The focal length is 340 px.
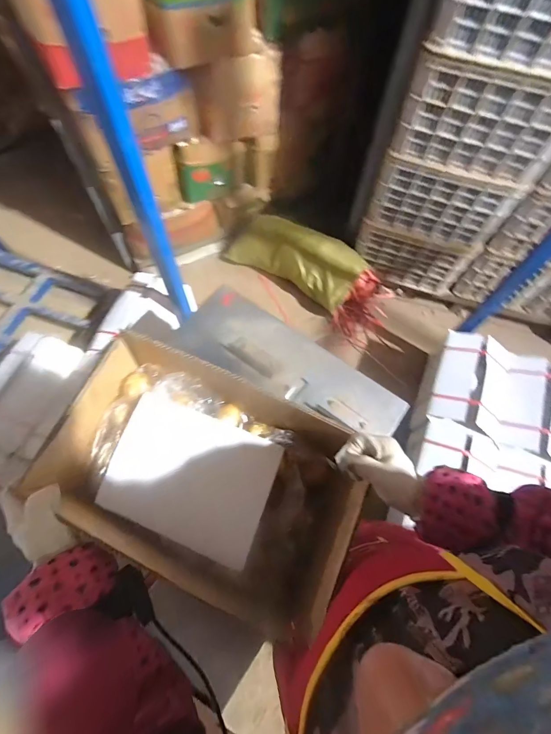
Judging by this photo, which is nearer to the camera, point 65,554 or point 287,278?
point 65,554

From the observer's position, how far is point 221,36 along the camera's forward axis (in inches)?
43.03

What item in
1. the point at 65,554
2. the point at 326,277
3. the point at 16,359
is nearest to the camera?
the point at 65,554

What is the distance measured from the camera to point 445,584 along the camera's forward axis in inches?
10.12

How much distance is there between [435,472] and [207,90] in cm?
145.8

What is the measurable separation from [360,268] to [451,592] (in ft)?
5.196

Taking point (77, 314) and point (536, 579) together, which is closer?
point (536, 579)

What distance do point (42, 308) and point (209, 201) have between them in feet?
3.015

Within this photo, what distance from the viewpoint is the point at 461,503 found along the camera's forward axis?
0.381 m

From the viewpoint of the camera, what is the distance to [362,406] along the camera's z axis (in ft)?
2.552

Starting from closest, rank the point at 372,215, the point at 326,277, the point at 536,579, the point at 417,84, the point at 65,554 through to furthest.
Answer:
the point at 536,579 → the point at 65,554 → the point at 417,84 → the point at 372,215 → the point at 326,277

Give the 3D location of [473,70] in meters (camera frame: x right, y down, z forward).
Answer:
(0.575, -0.858, 0.973)

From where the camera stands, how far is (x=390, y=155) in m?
1.234

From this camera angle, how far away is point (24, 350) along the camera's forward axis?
3.891 ft

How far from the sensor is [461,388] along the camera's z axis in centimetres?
126.8

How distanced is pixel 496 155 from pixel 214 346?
1.179m

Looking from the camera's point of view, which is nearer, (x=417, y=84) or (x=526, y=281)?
(x=417, y=84)

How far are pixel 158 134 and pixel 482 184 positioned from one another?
1.226 m

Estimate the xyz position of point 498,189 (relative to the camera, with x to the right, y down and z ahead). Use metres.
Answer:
(0.838, -0.667, 1.259)

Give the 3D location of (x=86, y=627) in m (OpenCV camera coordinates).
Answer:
(-0.202, 0.279, 0.358)

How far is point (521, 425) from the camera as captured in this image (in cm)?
126.9

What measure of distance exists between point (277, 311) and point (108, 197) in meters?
0.908

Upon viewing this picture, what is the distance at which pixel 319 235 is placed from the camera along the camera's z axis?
1624mm
